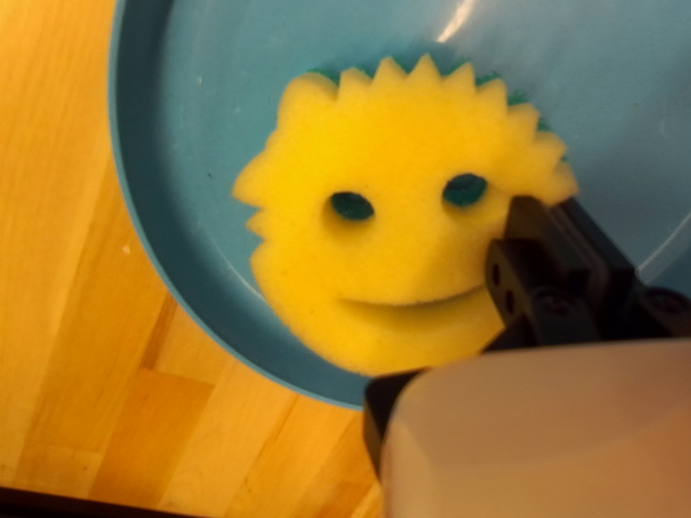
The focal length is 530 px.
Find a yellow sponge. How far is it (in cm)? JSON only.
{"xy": [392, 248], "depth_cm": 15.8}
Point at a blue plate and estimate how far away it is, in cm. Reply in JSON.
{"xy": [652, 88], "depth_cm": 19.8}
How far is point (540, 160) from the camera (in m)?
0.145
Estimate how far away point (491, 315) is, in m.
0.166
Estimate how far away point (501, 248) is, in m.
0.139
